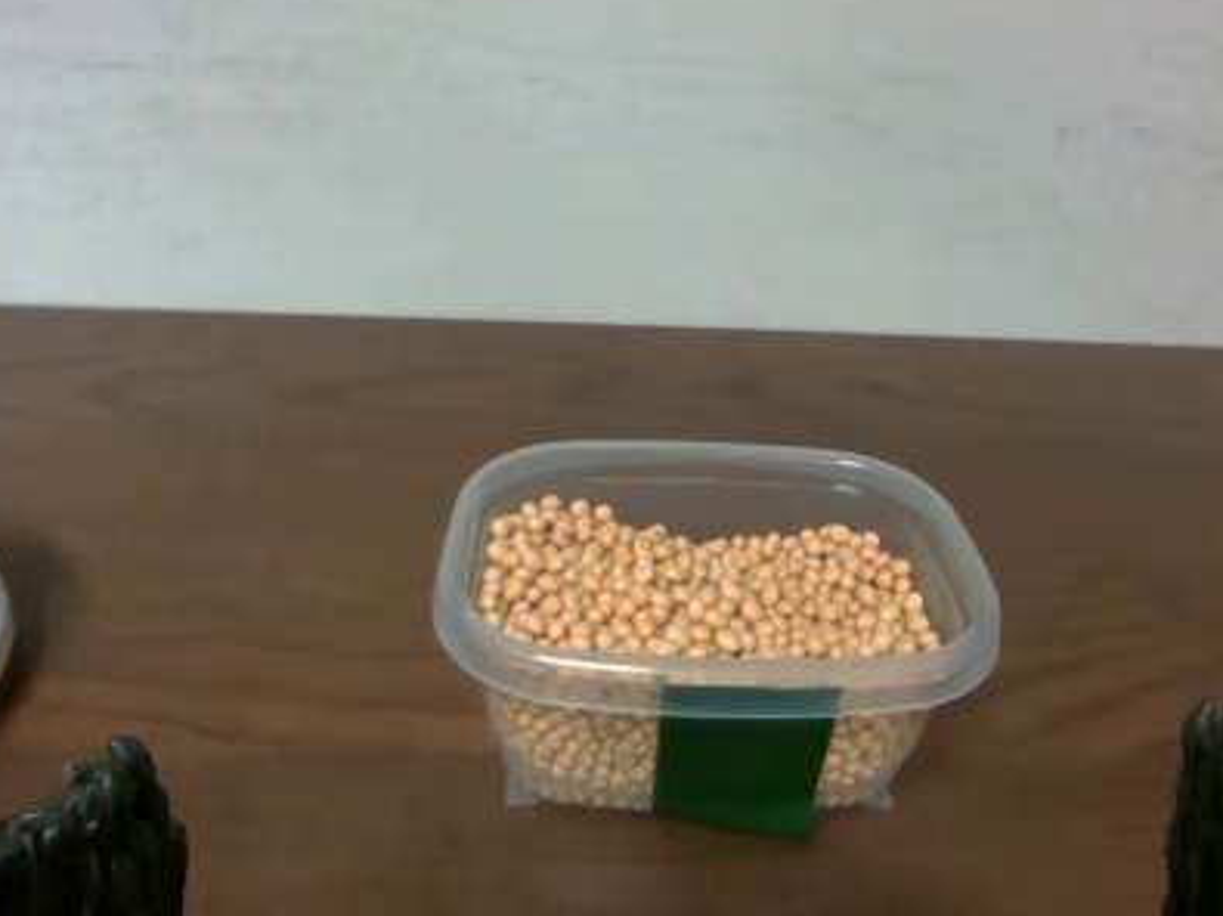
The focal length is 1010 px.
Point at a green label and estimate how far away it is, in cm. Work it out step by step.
Pixel: (735, 762)
Opposite edges: (661, 745), (821, 765)
Span in the image = √((821 − 661)² + (765 − 745)²) = 161 px
Actual span ≈ 4.5 cm
Distance from the camera = focal length × actual span / span in the image = 1010 × 4.5 / 161 = 28.2 cm
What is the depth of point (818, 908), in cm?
28.1
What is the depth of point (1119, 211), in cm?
59.9
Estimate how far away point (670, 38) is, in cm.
53.7
